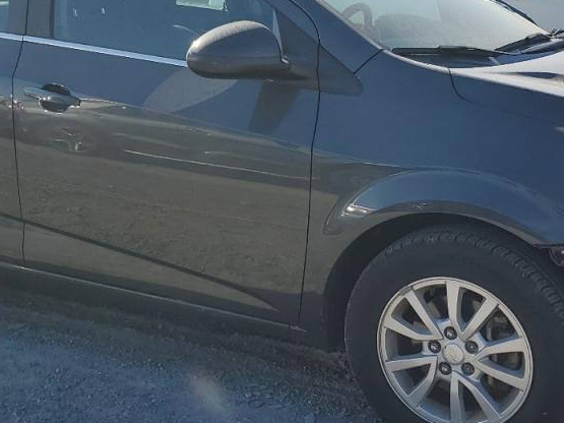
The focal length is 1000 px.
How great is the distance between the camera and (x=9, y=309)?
4.61 meters

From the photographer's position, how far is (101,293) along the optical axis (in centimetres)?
388

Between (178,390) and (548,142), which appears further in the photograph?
(178,390)

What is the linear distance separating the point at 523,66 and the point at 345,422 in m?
1.39

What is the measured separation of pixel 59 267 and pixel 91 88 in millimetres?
743

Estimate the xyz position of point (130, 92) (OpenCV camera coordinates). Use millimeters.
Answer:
(-550, -434, 3608)

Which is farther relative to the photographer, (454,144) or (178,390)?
(178,390)

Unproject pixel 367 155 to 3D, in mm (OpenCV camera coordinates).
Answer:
(275, -183, 3233)

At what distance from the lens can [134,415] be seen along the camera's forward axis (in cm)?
362

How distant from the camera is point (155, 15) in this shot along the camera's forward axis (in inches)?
146

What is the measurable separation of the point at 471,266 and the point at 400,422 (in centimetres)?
61

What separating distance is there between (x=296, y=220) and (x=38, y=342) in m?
1.49

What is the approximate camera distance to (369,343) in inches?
130

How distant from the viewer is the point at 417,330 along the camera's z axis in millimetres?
3238

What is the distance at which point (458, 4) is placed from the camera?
409 cm

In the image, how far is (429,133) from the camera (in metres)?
3.17

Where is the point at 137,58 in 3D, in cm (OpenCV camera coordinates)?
(-53, -56, 365)

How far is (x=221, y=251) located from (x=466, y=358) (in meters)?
0.93

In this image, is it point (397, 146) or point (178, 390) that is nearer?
point (397, 146)

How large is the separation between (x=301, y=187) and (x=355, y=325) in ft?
1.60

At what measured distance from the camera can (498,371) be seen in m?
3.16
